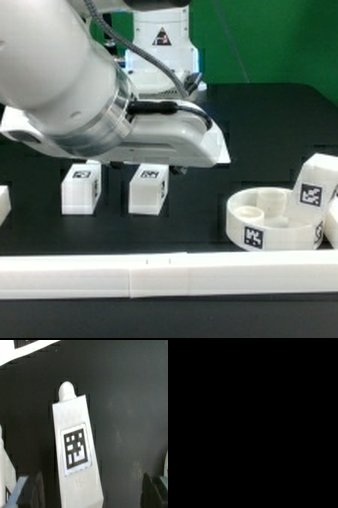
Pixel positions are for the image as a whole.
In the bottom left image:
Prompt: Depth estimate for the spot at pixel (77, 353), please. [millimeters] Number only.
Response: 190

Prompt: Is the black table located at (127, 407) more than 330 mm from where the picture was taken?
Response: no

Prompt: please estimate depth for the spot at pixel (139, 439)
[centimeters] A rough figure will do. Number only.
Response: 16

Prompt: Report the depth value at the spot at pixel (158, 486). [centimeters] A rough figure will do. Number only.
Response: 7

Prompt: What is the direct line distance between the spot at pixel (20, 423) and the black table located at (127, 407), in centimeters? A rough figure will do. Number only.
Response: 14

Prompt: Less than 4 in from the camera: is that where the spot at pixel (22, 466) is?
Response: no

